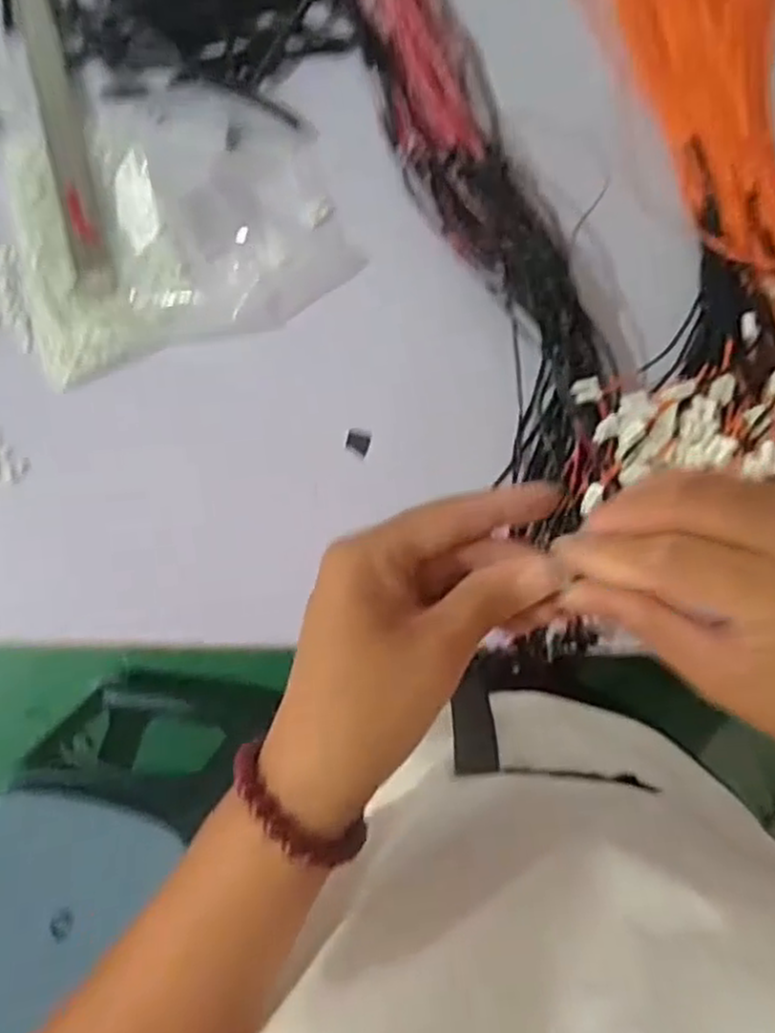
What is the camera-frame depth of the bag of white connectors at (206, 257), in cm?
54.9
